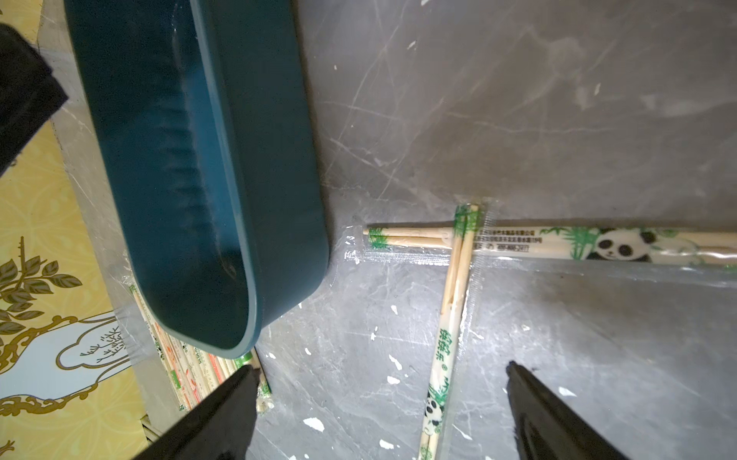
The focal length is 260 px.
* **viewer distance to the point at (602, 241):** 9.9 cm.
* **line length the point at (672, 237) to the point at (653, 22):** 6.8 cm.
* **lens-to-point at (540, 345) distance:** 12.1 cm.
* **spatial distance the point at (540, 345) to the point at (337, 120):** 15.2 cm.
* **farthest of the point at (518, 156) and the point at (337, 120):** The point at (337, 120).
